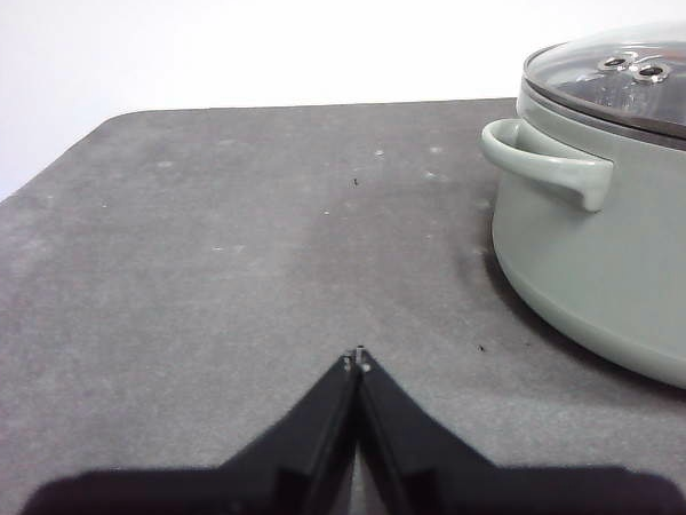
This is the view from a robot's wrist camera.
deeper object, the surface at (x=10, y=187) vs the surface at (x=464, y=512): the surface at (x=10, y=187)
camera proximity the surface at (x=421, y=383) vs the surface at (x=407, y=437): the surface at (x=407, y=437)
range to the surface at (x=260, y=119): 28.2 inches
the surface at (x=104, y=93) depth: 29.5 inches
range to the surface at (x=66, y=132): 30.4 inches
